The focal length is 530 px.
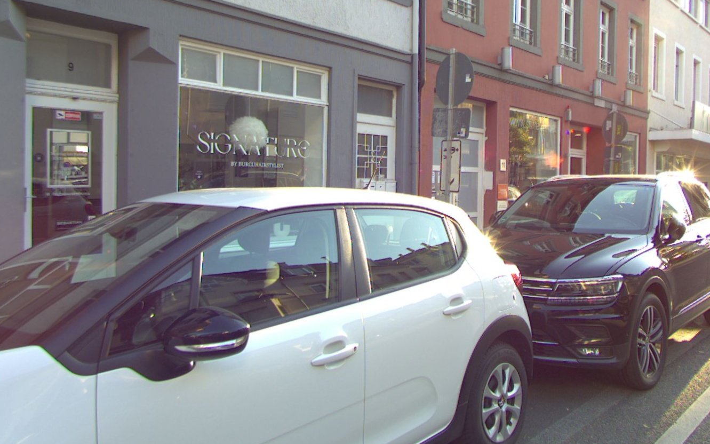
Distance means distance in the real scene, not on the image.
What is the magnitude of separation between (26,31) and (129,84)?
1.14 meters

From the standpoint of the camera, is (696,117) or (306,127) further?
(696,117)

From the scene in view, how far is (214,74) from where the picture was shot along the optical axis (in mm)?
6526

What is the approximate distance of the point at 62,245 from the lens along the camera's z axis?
2580mm

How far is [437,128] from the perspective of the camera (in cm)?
627

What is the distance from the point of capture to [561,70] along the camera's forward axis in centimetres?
1225

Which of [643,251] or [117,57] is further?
[117,57]

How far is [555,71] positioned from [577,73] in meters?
1.46

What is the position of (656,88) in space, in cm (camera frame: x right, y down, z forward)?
(1000, -426, 1747)

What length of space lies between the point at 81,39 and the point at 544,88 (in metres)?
9.87

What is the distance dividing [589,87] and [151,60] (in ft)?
38.3

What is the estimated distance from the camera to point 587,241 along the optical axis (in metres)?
4.32

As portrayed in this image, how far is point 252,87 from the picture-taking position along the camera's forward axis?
690cm

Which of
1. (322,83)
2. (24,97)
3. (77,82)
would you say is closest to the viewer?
(24,97)

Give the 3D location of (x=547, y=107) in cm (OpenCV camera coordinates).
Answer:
(453, -260, 1238)

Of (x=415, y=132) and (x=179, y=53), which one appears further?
(x=415, y=132)

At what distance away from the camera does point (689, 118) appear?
2024 cm

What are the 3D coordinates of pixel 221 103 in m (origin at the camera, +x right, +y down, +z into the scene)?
(-2.75, -2.35, 10.67)

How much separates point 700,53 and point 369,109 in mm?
18376

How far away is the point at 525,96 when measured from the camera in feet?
38.2

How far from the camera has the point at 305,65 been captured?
24.5ft

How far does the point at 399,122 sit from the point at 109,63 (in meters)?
4.64

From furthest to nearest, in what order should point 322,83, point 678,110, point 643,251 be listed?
point 678,110, point 322,83, point 643,251
